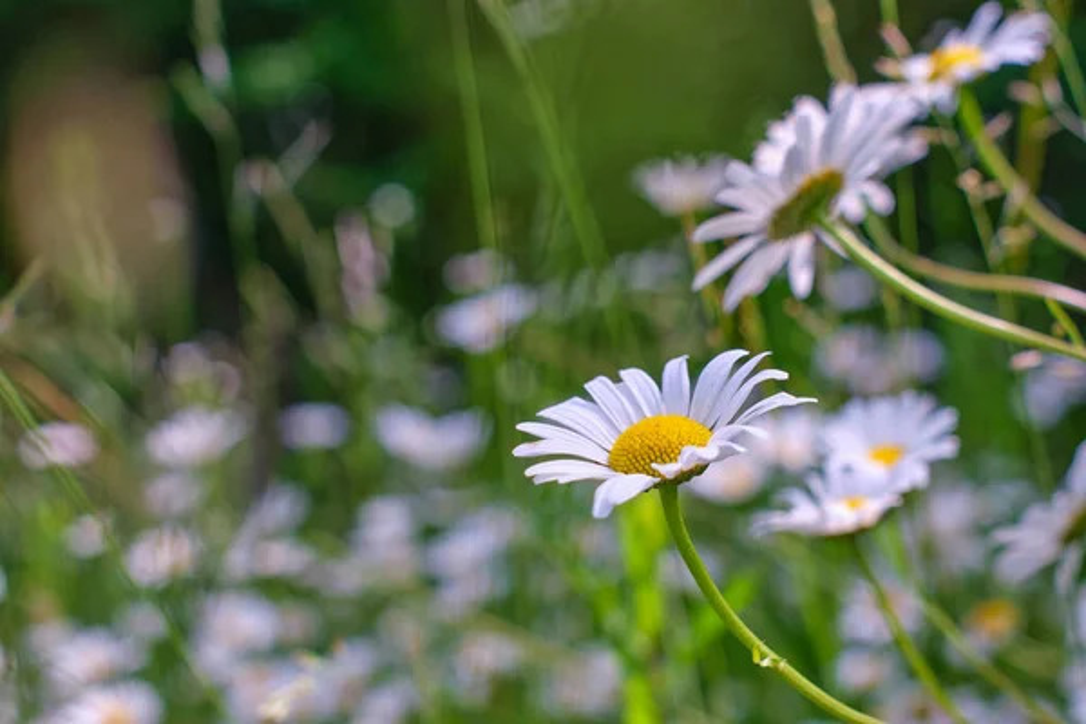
<question>how long is the thing, the out-of-focus flower head located at [808, 187]
(1) 1.1 in
(2) 2.2 in</question>
<answer>(2) 2.2 in</answer>
<question>Which of the daisy flower located at [650, 426] and the out-of-focus flower head located at [808, 187] is at the front, depth-wise?
(1) the out-of-focus flower head
(2) the daisy flower</question>
<answer>(2) the daisy flower</answer>
<question>What would a ruler say the daisy flower located at [650, 426] is, lengthwise?
(1) 2.0 in
(2) 3.8 in
(3) 1.0 in
(4) 0.5 in</question>
<answer>(1) 2.0 in</answer>
<question>What's the as-the-crow-flies distance from the out-of-focus flower head located at [808, 187] to the daisy flower located at [650, 426]?
(1) 3.2 in
(2) 6.9 in</question>
<answer>(1) 3.2 in</answer>
